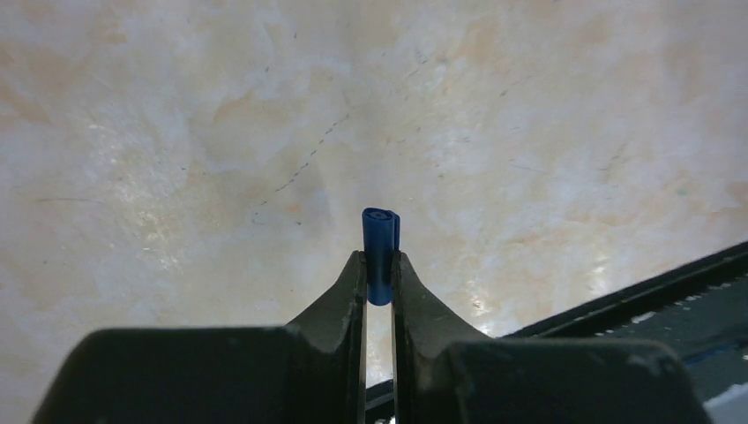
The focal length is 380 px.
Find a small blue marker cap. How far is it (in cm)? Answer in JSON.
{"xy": [379, 237], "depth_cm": 13.6}
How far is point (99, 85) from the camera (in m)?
0.15
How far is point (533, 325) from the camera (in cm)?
25.0
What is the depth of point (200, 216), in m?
0.18
